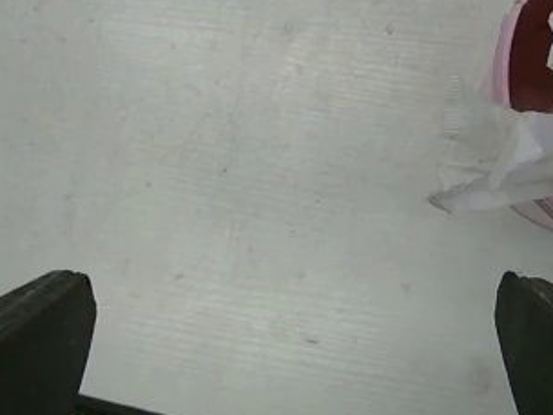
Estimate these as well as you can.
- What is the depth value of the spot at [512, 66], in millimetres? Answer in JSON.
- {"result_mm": 210}
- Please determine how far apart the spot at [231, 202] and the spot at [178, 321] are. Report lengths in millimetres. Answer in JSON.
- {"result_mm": 72}
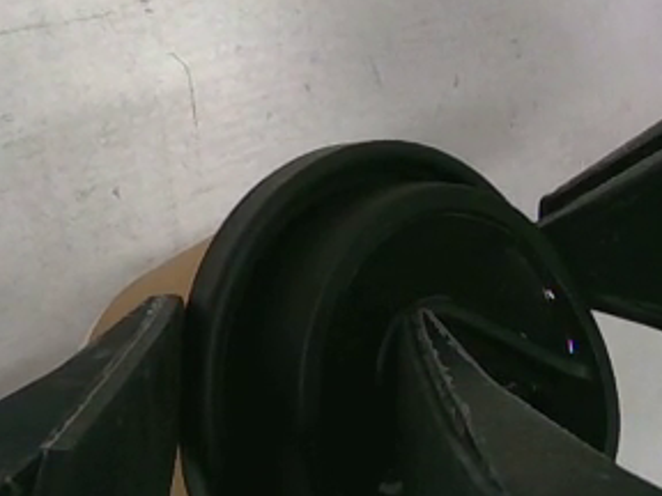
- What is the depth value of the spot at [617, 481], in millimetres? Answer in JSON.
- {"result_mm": 80}
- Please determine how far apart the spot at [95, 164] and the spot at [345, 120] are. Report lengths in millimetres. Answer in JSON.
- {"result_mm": 84}
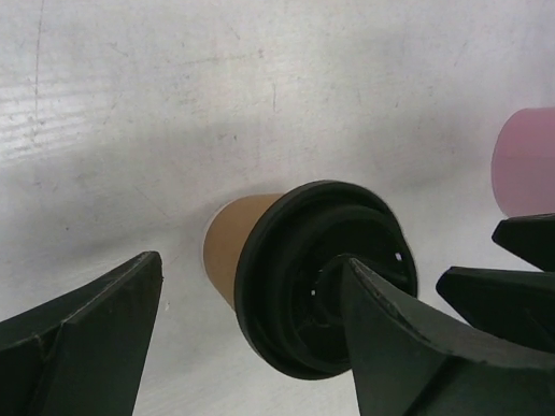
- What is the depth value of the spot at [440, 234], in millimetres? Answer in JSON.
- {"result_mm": 356}
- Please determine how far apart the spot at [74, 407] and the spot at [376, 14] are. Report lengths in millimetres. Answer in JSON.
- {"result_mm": 298}
